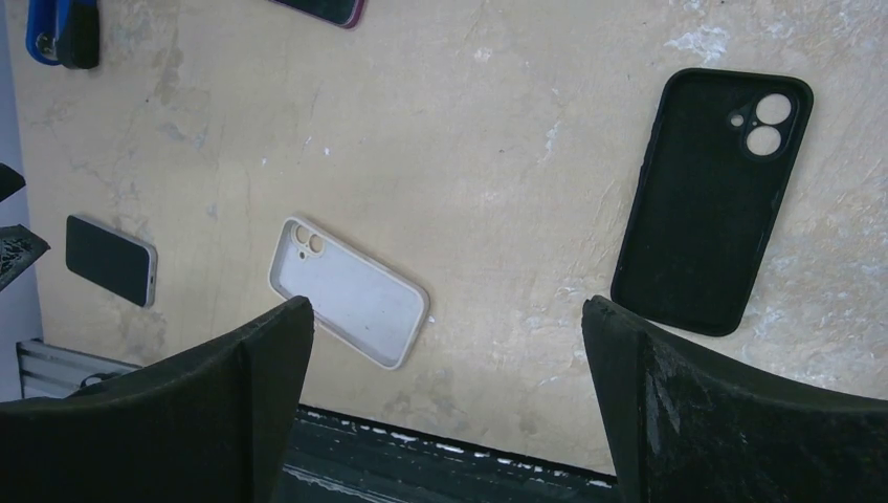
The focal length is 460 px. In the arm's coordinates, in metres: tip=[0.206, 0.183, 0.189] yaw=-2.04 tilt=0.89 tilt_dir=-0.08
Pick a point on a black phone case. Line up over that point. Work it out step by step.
Black phone case: pixel (710, 191)
Going straight down, the gripper lands at: (562, 259)
Error right in the image ≈ 0.087 m
Error up in the image ≈ 0.044 m
Image right, in the arm's axes = (cos(yaw), sin(yaw)) = (cos(-2.04), sin(-2.04)) = (-0.452, -0.892)
Image up, in the arm's axes = (-sin(yaw), cos(yaw)) = (0.892, -0.452)
Move = error right · image right + error up · image up = 0.087 · (-0.452, -0.892) + 0.044 · (0.892, -0.452) = (0.000, -0.097) m
Target = tip + move = (0.206, 0.183) + (0.000, -0.097) = (0.206, 0.086) m
Distance to move = √(0.000² + (-0.097)²) = 0.097 m
Lined up before moving (within 0.02 m)? 0.097 ≥ 0.02, so no
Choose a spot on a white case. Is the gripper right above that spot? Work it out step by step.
White case: pixel (371, 306)
Going straight down, the gripper lands at: (562, 259)
Error right in the image ≈ -0.156 m
Error up in the image ≈ -0.044 m
Image right, in the arm's axes = (cos(yaw), sin(yaw)) = (cos(-2.04), sin(-2.04)) = (-0.452, -0.892)
Image up, in the arm's axes = (-sin(yaw), cos(yaw)) = (0.892, -0.452)
Move = error right · image right + error up · image up = -0.156 · (-0.452, -0.892) + (-0.044) · (0.892, -0.452) = (0.031, 0.159) m
Target = tip + move = (0.206, 0.183) + (0.031, 0.159) = (0.237, 0.342) m
Distance to move = √(0.031² + 0.159²) = 0.162 m
Lined up (within 0.02 m)? 0.162 ≥ 0.02, so no
